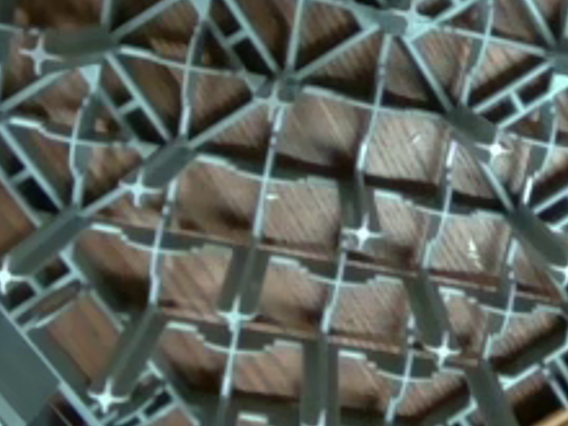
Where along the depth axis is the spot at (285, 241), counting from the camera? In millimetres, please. 376 mm.
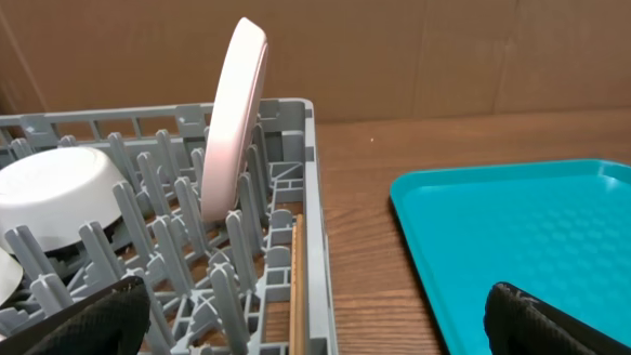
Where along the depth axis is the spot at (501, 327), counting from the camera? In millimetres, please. 88 mm.
